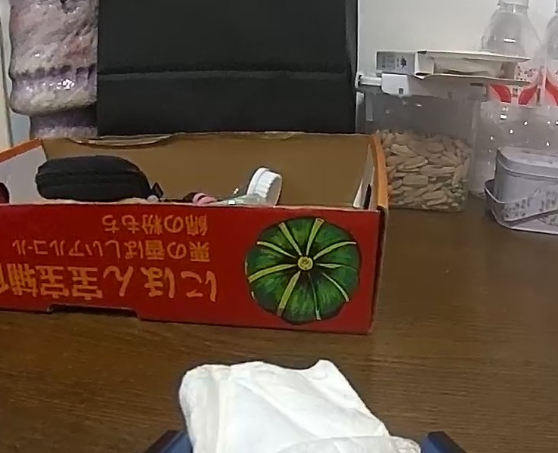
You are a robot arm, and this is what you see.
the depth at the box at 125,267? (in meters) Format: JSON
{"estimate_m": 0.297}
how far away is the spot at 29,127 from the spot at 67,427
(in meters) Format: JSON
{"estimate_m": 0.496}
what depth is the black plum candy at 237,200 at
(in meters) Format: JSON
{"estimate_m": null}
